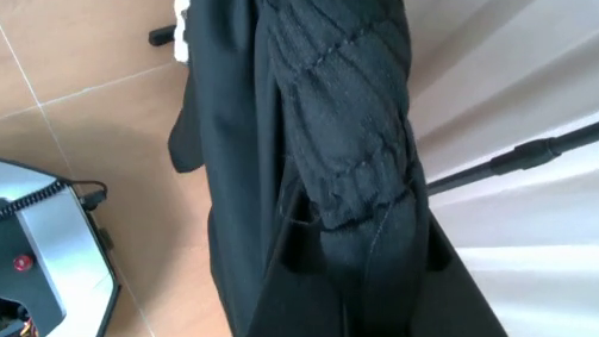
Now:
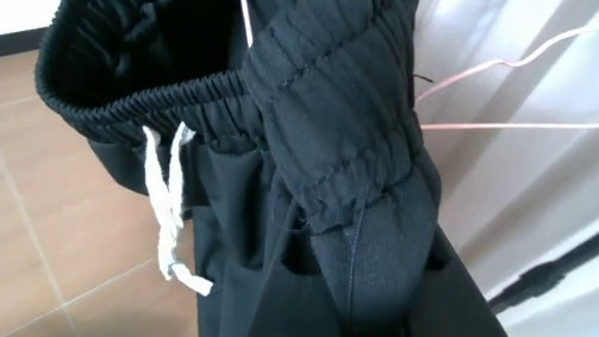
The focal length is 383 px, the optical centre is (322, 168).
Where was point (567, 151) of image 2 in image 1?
out of view
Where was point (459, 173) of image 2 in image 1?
[477, 36]
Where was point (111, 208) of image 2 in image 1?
[87, 11]
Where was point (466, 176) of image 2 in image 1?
[483, 41]
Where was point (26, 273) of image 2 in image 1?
out of view
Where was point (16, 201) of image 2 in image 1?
out of view
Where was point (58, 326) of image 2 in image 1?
[35, 126]
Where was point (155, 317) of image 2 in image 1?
[135, 133]
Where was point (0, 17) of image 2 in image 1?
out of view
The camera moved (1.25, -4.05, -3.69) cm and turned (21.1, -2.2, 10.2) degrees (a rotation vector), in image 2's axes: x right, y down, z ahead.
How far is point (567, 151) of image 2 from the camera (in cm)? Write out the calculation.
Same point in image 1: out of view, so can't triangulate
Depth by eye: about 62.0 cm
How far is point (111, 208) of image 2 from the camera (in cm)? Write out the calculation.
Same point in image 1: (87, 11)
Lens distortion: small
Corrected for the turn = (87, 11) rotated by (-21.1, 2.2, -10.2) degrees = (109, 199)
Shift in y = 199 - 208 = -9 px, too small to triangulate
Depth by eye: about 125.8 cm
